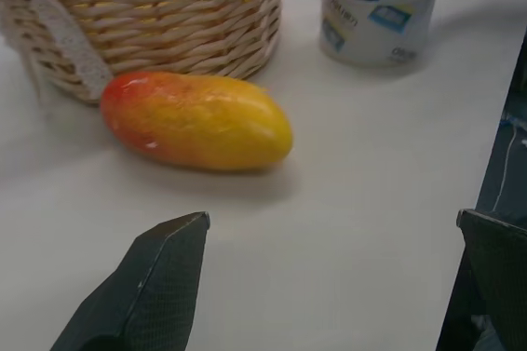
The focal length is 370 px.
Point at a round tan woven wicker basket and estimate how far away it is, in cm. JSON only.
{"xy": [163, 23], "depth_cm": 20.5}
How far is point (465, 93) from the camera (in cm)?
26.9
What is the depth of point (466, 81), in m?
0.280
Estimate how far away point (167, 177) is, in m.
0.213
